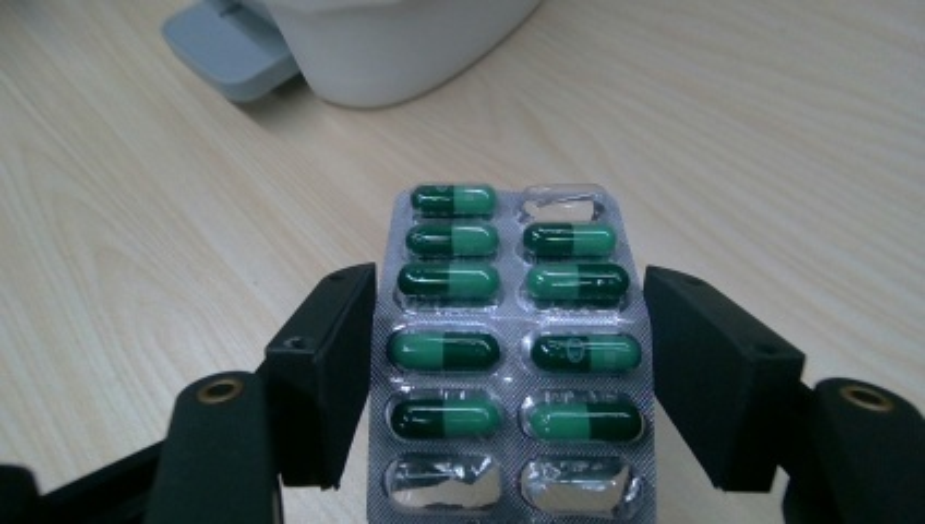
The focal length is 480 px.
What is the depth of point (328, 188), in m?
0.216
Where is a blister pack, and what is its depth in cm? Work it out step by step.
Position in the image: (511, 433)
Opposite edges: (374, 353), (651, 353)
Span in the image = 651 - 374 = 277 px
Physical span ≈ 4.9 cm
Depth = focal length × physical span / span in the image = 480 × 4.9 / 277 = 8.5 cm
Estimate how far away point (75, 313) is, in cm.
19.5
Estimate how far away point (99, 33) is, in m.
0.272
